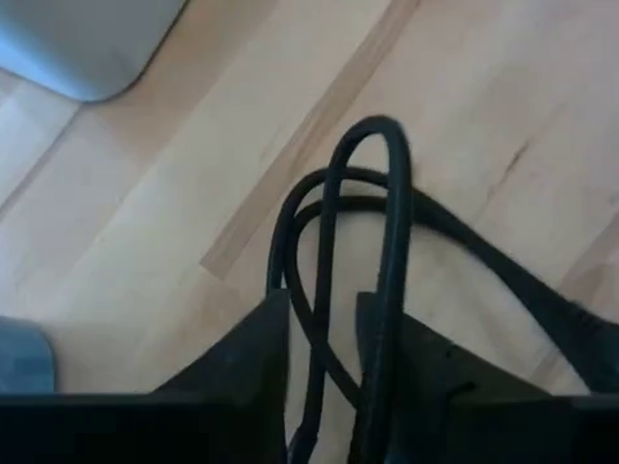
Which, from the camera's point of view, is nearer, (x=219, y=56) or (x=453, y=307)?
(x=453, y=307)

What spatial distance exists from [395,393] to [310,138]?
0.11m

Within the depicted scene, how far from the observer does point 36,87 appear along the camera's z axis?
0.19 meters

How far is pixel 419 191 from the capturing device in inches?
5.96

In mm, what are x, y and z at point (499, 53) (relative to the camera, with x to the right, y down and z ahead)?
(73, -69, 165)

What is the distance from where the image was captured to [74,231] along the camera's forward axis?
0.17m

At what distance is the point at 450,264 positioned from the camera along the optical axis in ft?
0.48

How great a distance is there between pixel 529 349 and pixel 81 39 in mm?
189

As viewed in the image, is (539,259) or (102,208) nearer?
(539,259)

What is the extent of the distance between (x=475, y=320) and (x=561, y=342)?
2.6cm

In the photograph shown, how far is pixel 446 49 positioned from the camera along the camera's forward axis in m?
0.17

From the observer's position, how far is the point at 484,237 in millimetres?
147

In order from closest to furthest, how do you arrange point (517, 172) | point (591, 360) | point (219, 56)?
point (591, 360), point (517, 172), point (219, 56)

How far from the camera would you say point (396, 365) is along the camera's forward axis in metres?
0.08

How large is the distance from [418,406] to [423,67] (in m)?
0.14

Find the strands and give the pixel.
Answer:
[324,337]

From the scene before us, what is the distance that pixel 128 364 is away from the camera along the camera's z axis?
0.499ft

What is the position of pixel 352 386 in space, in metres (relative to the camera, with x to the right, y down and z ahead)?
(0.014, 0.049, 0.134)
